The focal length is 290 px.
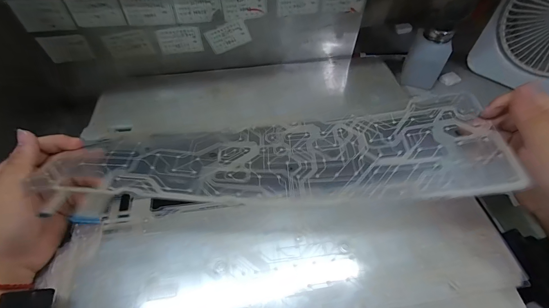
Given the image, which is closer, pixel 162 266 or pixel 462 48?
pixel 162 266

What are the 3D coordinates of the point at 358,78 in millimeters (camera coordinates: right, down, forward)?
(127, -114, 432)

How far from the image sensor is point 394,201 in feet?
0.89

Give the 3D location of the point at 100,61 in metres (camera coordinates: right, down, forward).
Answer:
(-0.254, -0.136, 0.419)

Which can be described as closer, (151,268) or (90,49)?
(151,268)

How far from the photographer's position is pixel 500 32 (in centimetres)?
45.6

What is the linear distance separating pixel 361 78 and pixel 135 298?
397 mm

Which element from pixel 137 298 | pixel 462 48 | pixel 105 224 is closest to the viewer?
pixel 137 298

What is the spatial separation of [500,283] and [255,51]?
0.41m

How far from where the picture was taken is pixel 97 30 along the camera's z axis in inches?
15.01

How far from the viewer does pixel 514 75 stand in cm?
47.5

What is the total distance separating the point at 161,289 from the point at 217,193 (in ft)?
0.35

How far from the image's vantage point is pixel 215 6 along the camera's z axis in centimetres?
37.5

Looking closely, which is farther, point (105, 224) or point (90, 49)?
point (90, 49)

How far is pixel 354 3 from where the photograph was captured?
1.323ft

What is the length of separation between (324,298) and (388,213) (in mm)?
100

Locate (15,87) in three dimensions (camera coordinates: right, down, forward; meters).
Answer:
(-0.367, -0.094, 0.406)

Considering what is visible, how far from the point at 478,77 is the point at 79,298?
0.66 meters

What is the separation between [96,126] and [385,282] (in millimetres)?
389

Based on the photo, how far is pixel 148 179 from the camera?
0.833ft

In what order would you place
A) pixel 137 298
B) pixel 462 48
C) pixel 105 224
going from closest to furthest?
pixel 137 298, pixel 105 224, pixel 462 48

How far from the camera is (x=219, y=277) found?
10.71 inches

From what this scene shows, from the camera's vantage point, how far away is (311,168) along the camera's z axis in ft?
0.94
